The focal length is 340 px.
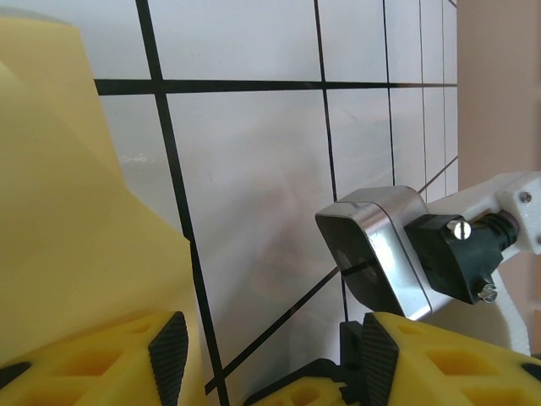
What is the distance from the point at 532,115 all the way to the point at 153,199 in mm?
569

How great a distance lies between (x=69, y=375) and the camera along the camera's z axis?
0.199 feet

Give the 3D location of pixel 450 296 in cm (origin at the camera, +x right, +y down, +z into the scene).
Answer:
(5.2, 2.6, 9.5)

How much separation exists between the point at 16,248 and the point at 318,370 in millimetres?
110

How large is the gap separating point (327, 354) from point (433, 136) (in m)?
0.280

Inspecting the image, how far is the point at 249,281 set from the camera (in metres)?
0.131

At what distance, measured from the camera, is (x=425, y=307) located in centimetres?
10.1

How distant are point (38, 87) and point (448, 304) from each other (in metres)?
0.131

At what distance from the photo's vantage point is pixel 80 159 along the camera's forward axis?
80 millimetres

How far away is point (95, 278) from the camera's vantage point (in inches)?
3.26

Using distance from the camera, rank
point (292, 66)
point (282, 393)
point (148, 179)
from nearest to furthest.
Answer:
point (148, 179) < point (282, 393) < point (292, 66)

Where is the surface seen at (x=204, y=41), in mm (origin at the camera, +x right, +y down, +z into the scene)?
(-21, -54, 109)

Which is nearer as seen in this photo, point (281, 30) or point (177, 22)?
point (177, 22)

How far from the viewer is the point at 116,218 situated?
88 mm

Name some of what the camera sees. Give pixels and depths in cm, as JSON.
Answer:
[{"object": "paper", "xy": [76, 228], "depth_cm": 7.9}]

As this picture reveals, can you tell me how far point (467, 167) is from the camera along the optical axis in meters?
0.535

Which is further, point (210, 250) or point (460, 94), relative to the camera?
point (460, 94)

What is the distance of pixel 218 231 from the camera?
117 mm
